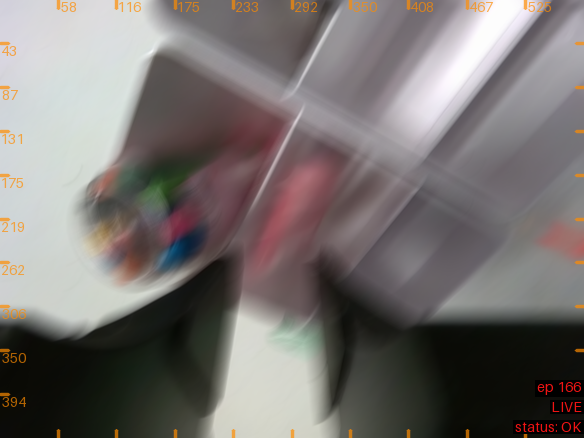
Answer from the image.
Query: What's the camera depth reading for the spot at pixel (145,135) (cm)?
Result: about 13.5 centimeters
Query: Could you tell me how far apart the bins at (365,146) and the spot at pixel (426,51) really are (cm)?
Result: about 10.7 centimeters
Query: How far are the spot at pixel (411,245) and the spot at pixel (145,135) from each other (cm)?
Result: about 17.8 centimeters
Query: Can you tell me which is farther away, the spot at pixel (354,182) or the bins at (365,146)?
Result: the spot at pixel (354,182)
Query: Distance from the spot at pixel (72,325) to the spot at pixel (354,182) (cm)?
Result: about 38.4 centimeters
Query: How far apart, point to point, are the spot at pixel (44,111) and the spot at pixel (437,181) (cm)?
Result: about 34.9 centimeters
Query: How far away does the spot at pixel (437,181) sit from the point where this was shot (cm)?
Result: about 14.0 centimeters
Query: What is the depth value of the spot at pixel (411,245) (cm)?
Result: about 23.8 centimeters
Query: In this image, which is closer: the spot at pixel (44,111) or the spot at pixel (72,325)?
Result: the spot at pixel (44,111)
